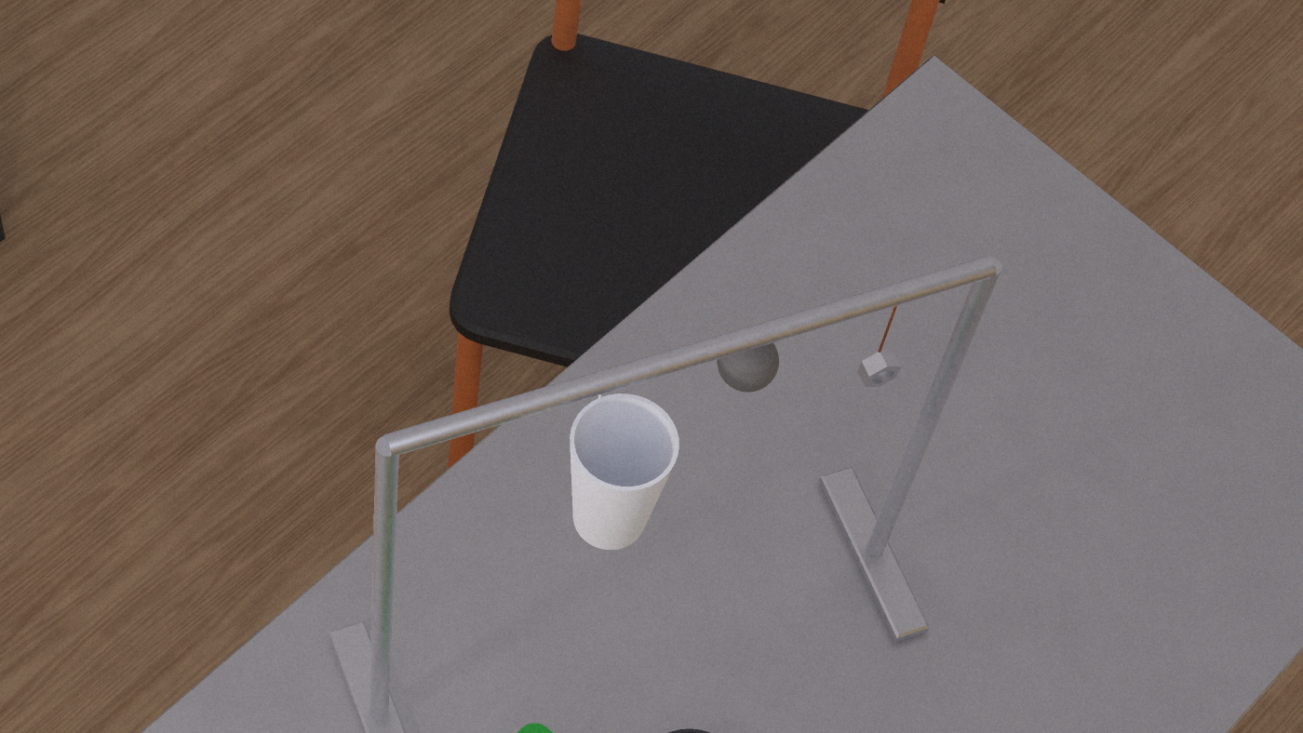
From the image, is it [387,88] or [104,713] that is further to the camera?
[387,88]

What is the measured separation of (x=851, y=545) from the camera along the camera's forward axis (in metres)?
2.192

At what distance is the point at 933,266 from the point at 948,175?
103 mm

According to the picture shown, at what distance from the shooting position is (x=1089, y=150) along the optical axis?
11.573ft

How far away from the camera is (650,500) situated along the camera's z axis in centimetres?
173.7

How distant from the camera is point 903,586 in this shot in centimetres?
217.1

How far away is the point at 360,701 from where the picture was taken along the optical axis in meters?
2.070

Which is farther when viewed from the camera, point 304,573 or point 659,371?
point 304,573

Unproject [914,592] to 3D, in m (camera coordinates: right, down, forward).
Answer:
(0.222, 0.190, 2.183)

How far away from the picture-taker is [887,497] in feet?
6.881

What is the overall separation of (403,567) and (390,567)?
325 millimetres

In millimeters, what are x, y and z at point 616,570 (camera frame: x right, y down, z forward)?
(-29, 171, 2164)

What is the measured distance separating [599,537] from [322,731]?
0.401 metres

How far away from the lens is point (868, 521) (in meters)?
2.198

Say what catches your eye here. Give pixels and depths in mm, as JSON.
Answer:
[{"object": "ball", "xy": [750, 368], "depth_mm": 1755}, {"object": "cup", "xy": [620, 458], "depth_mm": 1796}]

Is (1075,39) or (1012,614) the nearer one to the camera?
(1012,614)

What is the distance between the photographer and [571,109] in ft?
9.543

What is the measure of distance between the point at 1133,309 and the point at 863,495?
33.3 centimetres
